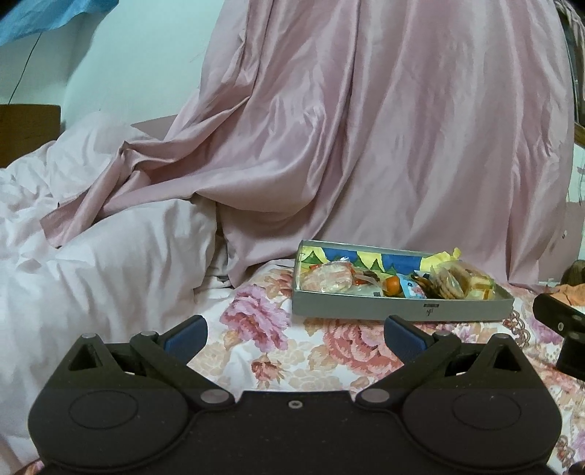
**Checking: how far is the rumpled pale duvet @ <91, 263> from the shallow grey box @ <365, 307>?
(A) 0.69 m
(B) 1.49 m
(C) 0.32 m**
C

**Relative to the camera, is the pink curtain @ <365, 128> nearer than the rumpled pale duvet @ <91, 263>?
(A) No
(B) Yes**
A

**What is the distance between the camera and the round rice-cracker pack @ <327, 279>?
(A) 0.38 m
(B) 1.84 m
(C) 0.84 m
(D) 0.17 m**
A

**Distance of the shallow grey box @ <365, 307> from the lens?
(A) 0.33 m
(B) 0.16 m**
A

